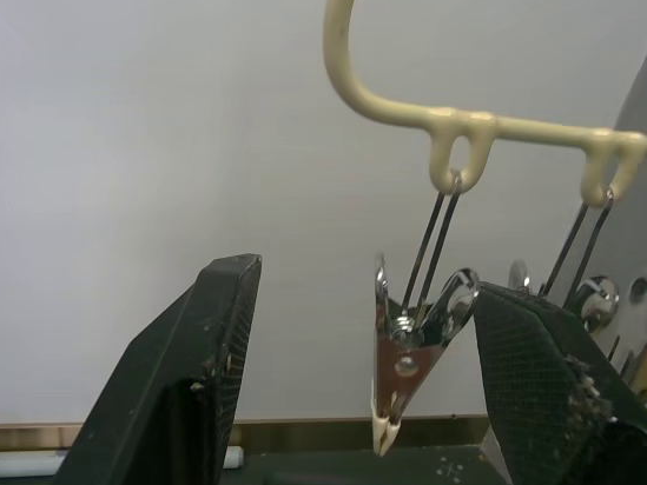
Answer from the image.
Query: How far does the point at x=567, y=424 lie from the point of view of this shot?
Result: Roughly 6.6 centimetres
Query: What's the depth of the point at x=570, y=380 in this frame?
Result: Roughly 6.6 centimetres
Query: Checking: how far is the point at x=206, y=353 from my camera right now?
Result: Roughly 6.7 centimetres
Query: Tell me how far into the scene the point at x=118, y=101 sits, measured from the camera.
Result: Roughly 52.9 centimetres
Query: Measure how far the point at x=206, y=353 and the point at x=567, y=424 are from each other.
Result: Roughly 5.4 centimetres
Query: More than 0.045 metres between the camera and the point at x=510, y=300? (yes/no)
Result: Yes
